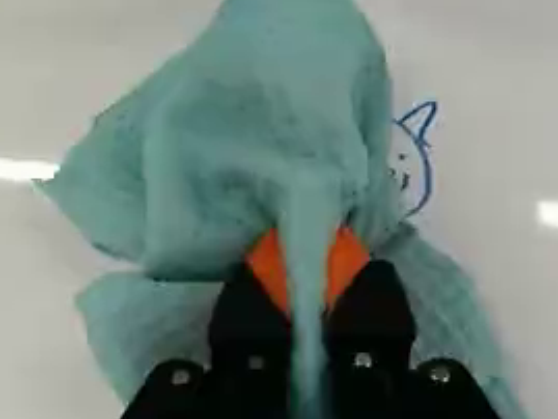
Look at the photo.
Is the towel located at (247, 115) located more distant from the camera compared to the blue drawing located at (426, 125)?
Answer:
no
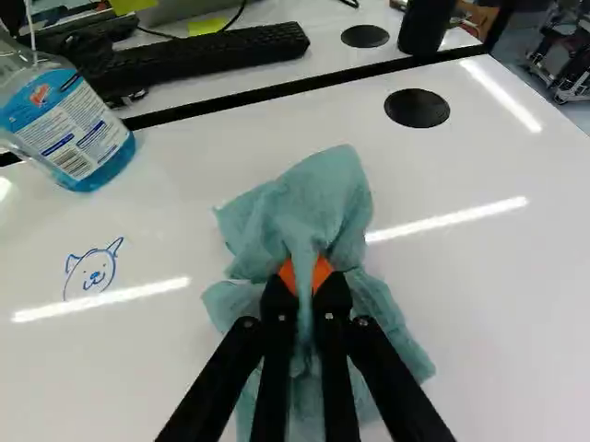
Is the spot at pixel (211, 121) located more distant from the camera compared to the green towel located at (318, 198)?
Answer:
yes
